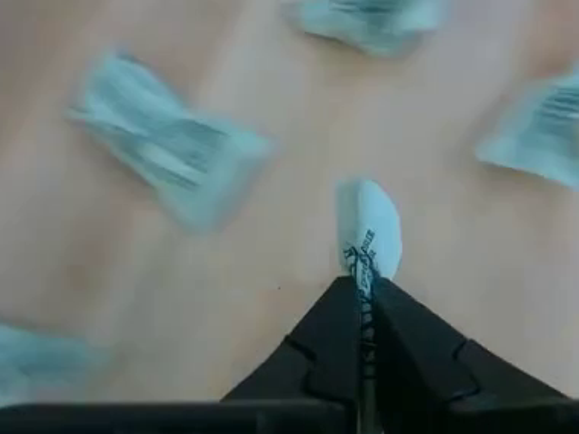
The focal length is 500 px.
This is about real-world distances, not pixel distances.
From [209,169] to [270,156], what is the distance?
2.0 cm

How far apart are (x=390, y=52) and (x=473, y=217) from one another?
0.198 ft

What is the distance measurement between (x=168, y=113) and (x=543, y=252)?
0.388 ft

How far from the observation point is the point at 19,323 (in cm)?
13.5

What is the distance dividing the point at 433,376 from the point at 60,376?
0.103 metres

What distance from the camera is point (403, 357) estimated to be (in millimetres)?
78

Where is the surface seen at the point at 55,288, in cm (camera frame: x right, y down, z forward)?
(-6.2, 1.9, 13.8)

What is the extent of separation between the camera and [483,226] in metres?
0.145

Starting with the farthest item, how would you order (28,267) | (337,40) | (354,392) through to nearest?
(337,40), (28,267), (354,392)

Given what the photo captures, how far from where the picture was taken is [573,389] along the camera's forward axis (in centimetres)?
13.2

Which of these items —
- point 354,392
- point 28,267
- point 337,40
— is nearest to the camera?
point 354,392

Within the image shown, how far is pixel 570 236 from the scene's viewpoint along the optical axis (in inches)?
5.70

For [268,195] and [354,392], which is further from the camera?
[268,195]

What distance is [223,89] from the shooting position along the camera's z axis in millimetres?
156

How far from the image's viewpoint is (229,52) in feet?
0.527

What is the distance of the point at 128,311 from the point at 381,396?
75 millimetres

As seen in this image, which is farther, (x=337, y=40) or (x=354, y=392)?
(x=337, y=40)

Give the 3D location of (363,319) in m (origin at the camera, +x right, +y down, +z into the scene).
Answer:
(0.014, 0.019, 0.090)

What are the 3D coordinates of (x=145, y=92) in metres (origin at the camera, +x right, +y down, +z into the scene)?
(-0.042, -0.036, 0.149)

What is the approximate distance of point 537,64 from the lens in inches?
6.40

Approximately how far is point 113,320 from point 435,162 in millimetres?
103

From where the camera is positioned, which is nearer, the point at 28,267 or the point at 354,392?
the point at 354,392

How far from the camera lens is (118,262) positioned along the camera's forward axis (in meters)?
0.140
